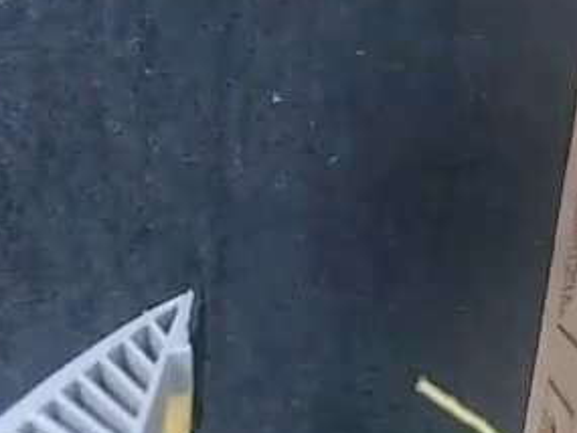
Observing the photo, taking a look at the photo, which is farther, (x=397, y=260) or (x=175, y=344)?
(x=397, y=260)

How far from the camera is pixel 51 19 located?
0.17 metres

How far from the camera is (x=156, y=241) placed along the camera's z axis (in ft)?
0.55

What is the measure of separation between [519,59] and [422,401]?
0.06 metres

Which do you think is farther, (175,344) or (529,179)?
(529,179)

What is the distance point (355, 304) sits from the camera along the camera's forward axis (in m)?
0.17

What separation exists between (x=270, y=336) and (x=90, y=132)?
0.05m

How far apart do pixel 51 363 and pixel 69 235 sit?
0.02 metres

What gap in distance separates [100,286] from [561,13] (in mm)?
95

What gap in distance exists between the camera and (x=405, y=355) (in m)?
0.17

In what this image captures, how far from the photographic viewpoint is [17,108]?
169 mm

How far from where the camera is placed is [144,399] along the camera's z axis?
4.29 inches

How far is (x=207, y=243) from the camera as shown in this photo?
0.17m

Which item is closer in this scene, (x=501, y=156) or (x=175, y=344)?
(x=175, y=344)

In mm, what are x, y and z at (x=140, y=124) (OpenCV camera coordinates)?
(-27, -17, 167)

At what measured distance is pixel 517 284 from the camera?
0.531 feet

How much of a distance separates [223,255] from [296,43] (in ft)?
0.13

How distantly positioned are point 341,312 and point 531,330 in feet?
0.11

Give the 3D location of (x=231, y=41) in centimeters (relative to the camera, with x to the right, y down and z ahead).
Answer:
(-1.0, -3.1, 16.4)

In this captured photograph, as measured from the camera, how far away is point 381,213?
163mm

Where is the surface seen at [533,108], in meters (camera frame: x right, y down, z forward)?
(0.043, -0.019, 0.160)
